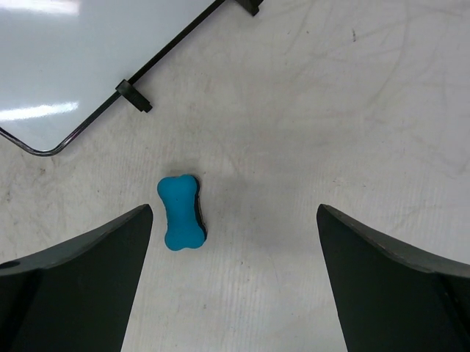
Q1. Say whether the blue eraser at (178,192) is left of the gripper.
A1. Yes.

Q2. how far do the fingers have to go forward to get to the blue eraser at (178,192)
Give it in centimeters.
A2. 8.4 cm.

